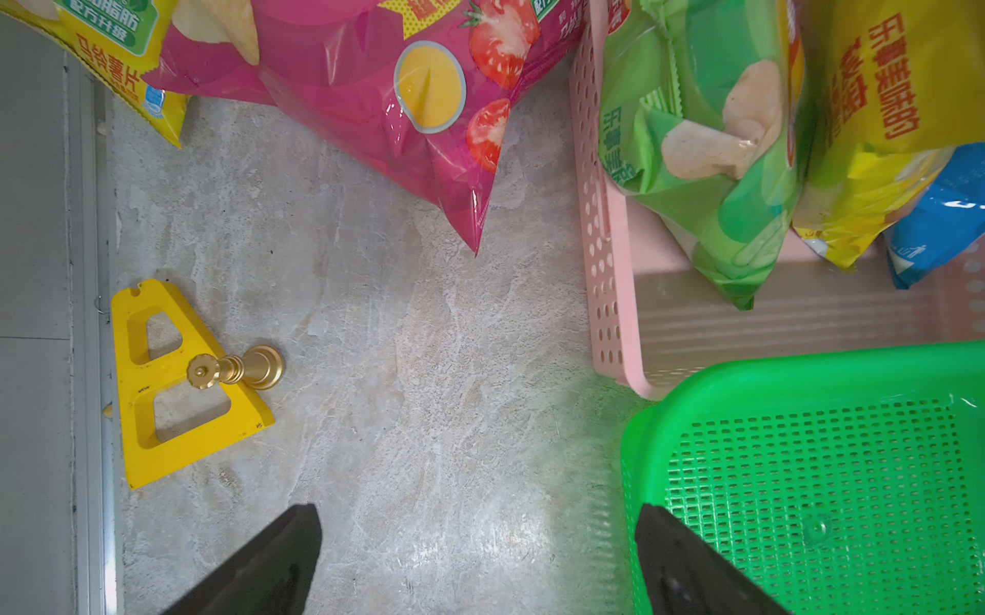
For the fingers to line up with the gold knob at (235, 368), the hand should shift 15.1 cm left.
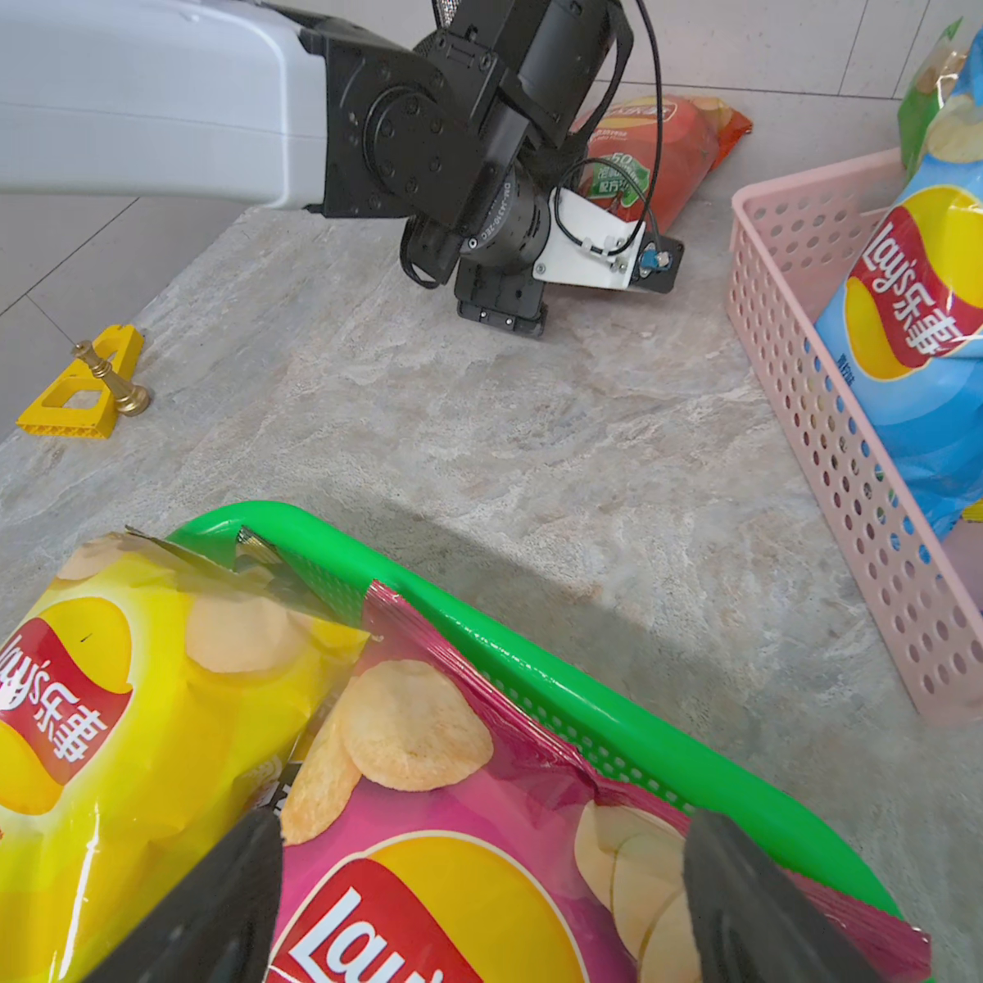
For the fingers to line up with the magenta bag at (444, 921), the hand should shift 1.2 cm left.
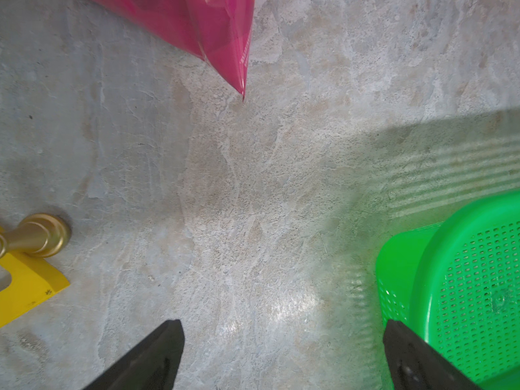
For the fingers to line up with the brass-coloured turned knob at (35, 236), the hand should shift 17.0 cm left.
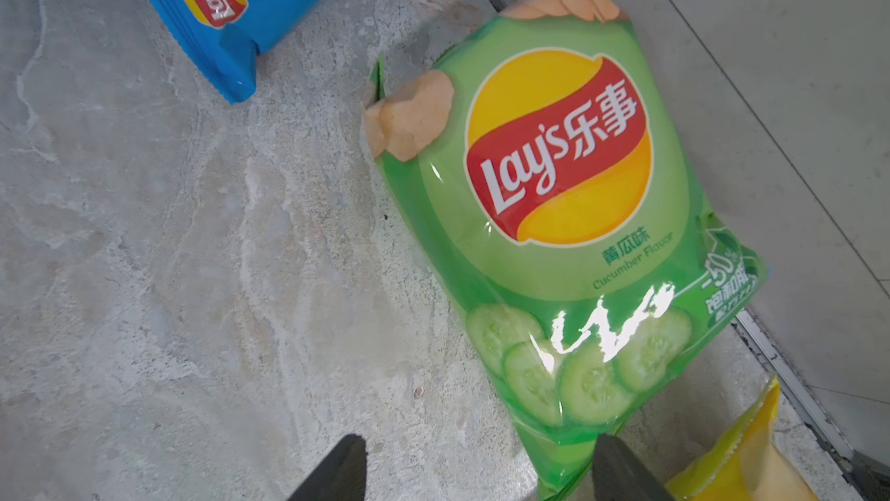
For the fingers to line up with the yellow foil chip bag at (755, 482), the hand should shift 12.5 cm right.
